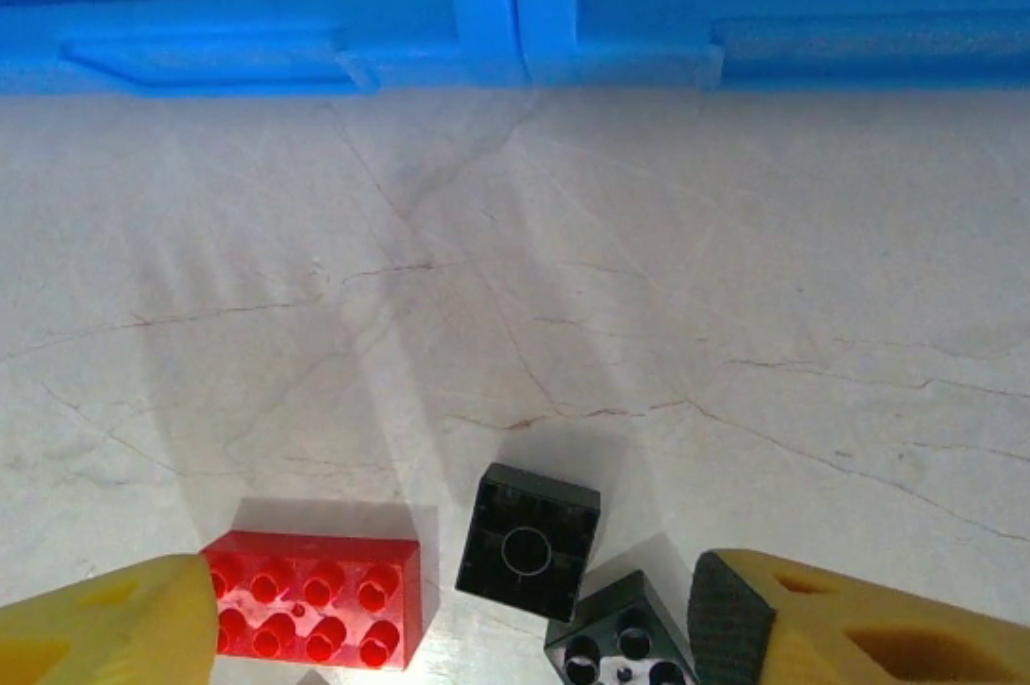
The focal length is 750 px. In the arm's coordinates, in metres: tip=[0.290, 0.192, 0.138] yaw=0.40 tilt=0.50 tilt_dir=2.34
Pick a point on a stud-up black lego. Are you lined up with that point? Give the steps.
Stud-up black lego: pixel (623, 657)
Spot straight below the gripper: (536, 436)
Offset right in the picture ≈ 0.024 m
Offset up in the picture ≈ -0.055 m
Picture right, in the arm's axes = (cos(yaw), sin(yaw)) = (cos(0.40), sin(0.40)) = (0.921, 0.389)
Picture up, in the arm's axes = (-sin(yaw), cos(yaw)) = (-0.389, 0.921)
Move = offset right · picture right + offset up · picture up = 0.024 · (0.921, 0.389) + (-0.055) · (-0.389, 0.921) = (0.043, -0.041) m
Goal = tip + move = (0.290, 0.192) + (0.043, -0.041) = (0.333, 0.151) m
Distance to move = √(0.043² + (-0.041)²) = 0.059 m
Lined up (within 0.02 m)? 0.059 ≥ 0.02, so no
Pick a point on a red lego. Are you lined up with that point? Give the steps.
Red lego: pixel (315, 600)
Spot straight below the gripper: (536, 436)
Offset right in the picture ≈ -0.060 m
Offset up in the picture ≈ -0.044 m
Picture right, in the arm's axes = (cos(yaw), sin(yaw)) = (cos(0.40), sin(0.40)) = (0.921, 0.389)
Picture up, in the arm's axes = (-sin(yaw), cos(yaw)) = (-0.389, 0.921)
Move = offset right · picture right + offset up · picture up = -0.060 · (0.921, 0.389) + (-0.044) · (-0.389, 0.921) = (-0.038, -0.064) m
Goal = tip + move = (0.290, 0.192) + (-0.038, -0.064) = (0.252, 0.128) m
Distance to move = √((-0.038)² + (-0.064)²) = 0.074 m
Lined up (within 0.02 m)? 0.074 ≥ 0.02, so no
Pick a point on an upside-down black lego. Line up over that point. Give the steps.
Upside-down black lego: pixel (531, 540)
Spot straight below the gripper: (536, 436)
Offset right in the picture ≈ 0.000 m
Offset up in the picture ≈ -0.024 m
Picture right, in the arm's axes = (cos(yaw), sin(yaw)) = (cos(0.40), sin(0.40)) = (0.921, 0.389)
Picture up, in the arm's axes = (-sin(yaw), cos(yaw)) = (-0.389, 0.921)
Move = offset right · picture right + offset up · picture up = 0.000 · (0.921, 0.389) + (-0.024) · (-0.389, 0.921) = (0.009, -0.022) m
Goal = tip + move = (0.290, 0.192) + (0.009, -0.022) = (0.299, 0.170) m
Distance to move = √(0.009² + (-0.022)²) = 0.024 m
Lined up already (within 0.02 m)? 0.024 ≥ 0.02, so no
